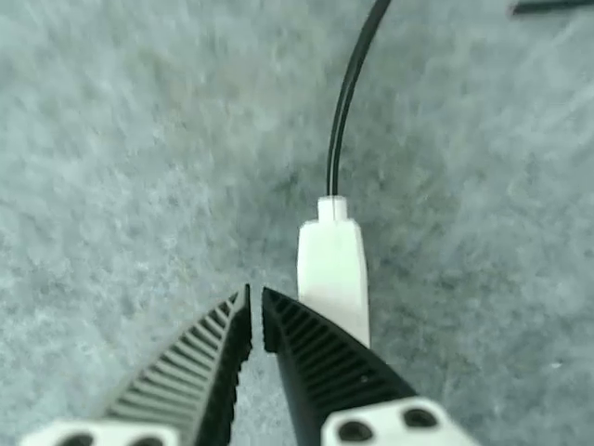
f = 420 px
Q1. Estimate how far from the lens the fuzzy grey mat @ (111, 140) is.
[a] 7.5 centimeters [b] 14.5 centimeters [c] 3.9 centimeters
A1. [b]

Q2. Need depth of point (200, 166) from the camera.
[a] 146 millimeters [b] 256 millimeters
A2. [a]

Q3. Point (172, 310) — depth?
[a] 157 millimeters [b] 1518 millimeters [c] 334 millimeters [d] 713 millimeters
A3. [a]

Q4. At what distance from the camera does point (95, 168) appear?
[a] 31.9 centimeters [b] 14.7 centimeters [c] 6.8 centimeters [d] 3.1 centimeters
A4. [b]

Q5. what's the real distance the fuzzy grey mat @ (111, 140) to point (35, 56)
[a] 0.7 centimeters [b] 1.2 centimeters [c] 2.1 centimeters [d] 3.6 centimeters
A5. [d]

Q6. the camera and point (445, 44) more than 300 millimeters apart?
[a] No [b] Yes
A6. [a]

